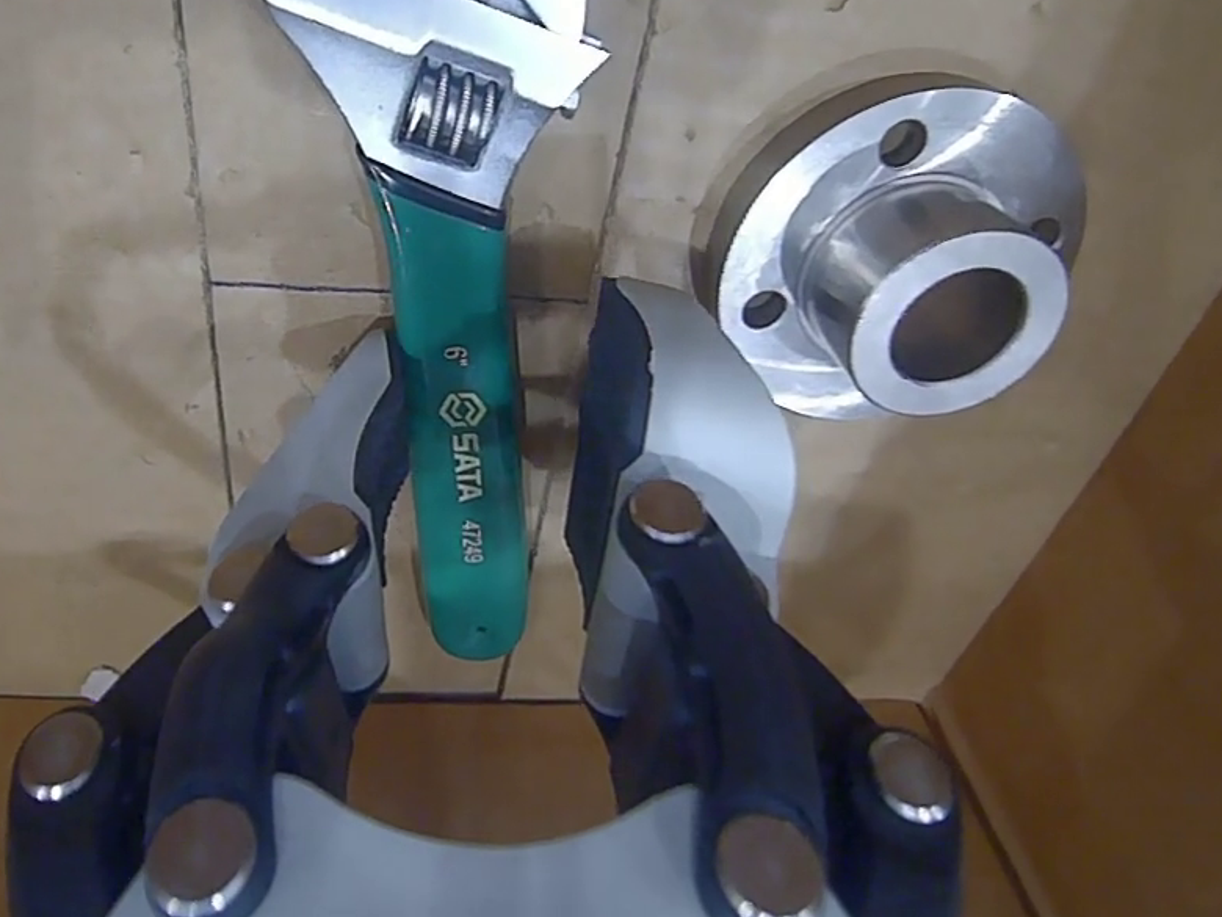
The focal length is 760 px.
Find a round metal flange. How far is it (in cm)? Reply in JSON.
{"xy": [889, 254], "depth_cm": 9.6}
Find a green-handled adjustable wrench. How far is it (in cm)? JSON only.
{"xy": [444, 82], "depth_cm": 9.4}
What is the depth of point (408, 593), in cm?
16.0
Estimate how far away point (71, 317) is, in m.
0.12
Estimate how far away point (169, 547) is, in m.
0.15
